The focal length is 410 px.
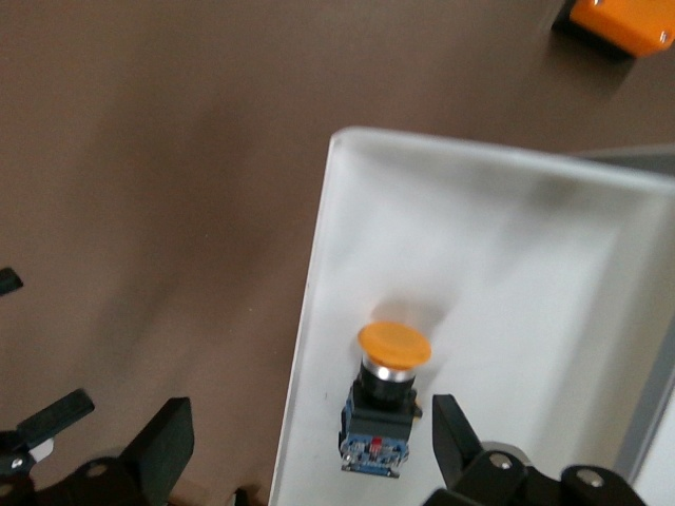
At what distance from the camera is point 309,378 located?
0.797 ft

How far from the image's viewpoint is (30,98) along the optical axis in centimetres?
41.1

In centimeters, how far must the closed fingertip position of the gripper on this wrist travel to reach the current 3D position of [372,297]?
8.0

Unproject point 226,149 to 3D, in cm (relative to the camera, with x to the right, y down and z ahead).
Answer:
(-11.7, -10.9, 42.1)

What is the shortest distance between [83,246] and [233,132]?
0.693 feet

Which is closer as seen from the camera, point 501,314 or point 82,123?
point 501,314

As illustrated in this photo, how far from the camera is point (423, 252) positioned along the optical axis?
0.222m

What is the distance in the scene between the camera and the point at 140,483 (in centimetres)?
10.9

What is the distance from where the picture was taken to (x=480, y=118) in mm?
409

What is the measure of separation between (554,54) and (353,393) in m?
0.373

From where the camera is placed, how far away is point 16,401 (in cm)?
49.9

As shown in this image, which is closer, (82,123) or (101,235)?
(82,123)

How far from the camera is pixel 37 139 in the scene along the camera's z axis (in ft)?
1.379

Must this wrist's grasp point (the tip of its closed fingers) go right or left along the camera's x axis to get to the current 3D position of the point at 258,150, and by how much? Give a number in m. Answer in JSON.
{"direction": "left", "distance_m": 0.073}

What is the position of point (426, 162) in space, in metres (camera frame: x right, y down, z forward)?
(0.045, -0.047, 0.210)

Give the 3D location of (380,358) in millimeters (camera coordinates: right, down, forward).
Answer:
(21, 53, 209)

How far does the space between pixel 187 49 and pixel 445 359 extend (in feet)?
1.229

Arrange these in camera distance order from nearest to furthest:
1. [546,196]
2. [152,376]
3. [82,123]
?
[546,196], [82,123], [152,376]

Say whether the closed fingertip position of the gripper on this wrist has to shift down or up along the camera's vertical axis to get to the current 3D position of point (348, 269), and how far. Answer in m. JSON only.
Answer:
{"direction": "up", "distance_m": 0.052}

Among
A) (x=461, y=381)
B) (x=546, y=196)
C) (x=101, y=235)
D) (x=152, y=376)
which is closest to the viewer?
(x=546, y=196)

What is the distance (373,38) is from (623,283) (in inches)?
12.16

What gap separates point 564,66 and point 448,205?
285 mm

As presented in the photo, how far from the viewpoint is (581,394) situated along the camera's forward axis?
9.19 inches

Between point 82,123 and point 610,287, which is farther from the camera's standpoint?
point 82,123

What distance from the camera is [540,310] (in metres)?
0.228

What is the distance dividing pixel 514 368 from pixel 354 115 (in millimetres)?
284

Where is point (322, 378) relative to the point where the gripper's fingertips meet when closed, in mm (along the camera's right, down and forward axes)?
(0, 14, 79)
